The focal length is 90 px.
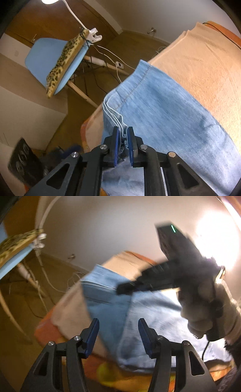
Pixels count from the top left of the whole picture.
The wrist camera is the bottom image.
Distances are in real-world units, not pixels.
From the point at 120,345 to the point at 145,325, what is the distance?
0.262 ft

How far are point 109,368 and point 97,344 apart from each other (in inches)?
1.95

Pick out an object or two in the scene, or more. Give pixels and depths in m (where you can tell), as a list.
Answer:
- bright lamp (216, 241)
- beige cloth (71, 311): 0.170 m

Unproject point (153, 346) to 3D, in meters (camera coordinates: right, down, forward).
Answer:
(0.029, 0.044, 0.068)

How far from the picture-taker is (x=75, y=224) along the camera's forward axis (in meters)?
0.51

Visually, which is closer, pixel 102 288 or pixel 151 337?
pixel 151 337

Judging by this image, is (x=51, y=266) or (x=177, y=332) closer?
(x=177, y=332)

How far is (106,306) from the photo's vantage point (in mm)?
198

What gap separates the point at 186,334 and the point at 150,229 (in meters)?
0.58

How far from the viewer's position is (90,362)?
116 mm

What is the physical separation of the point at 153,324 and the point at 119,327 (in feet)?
0.25

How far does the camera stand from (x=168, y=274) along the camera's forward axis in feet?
0.37

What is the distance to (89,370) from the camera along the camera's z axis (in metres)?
0.11

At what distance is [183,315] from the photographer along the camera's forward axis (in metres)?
0.13

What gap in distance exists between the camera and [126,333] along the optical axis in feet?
0.54

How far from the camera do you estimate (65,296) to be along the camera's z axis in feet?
0.61

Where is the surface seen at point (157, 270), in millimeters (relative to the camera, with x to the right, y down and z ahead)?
(54, -36, 120)

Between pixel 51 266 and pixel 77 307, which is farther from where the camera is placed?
pixel 51 266
